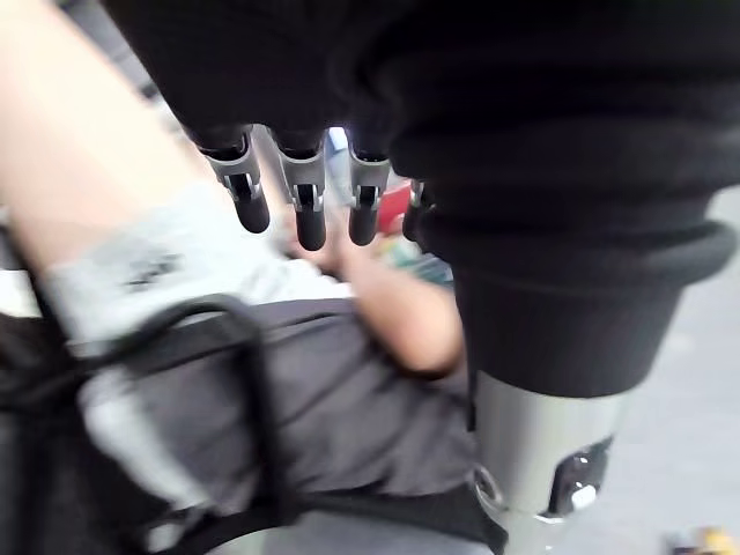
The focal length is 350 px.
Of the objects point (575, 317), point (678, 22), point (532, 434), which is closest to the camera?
point (678, 22)

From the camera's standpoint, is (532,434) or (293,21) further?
(532,434)

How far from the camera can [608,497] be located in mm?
567

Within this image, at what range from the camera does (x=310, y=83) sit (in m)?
0.067

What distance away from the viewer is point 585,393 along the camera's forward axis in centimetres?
6.3

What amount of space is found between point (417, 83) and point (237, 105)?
0.044 m

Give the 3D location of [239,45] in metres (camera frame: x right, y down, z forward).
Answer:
(-0.023, -0.040, 0.058)

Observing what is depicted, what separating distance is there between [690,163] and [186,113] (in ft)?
0.296

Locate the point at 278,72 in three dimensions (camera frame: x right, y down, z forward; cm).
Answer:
(-1.9, -4.0, 6.5)

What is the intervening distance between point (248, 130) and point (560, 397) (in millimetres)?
115

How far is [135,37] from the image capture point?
2.26 inches

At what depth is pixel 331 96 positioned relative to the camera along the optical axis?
70 mm

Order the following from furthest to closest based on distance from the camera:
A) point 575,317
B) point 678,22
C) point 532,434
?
point 532,434, point 575,317, point 678,22

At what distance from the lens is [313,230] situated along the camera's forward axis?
185 millimetres

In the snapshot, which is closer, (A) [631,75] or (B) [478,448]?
(A) [631,75]

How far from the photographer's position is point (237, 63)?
0.063 metres

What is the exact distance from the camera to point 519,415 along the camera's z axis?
0.074m

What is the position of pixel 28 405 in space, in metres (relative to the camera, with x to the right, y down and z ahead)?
(-0.262, 0.086, 0.261)

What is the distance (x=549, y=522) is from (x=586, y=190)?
0.092 meters

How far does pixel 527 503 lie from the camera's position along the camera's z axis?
9.1 centimetres

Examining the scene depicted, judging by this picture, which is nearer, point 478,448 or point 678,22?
point 678,22

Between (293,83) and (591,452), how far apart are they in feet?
0.324

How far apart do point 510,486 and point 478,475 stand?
0.058 ft
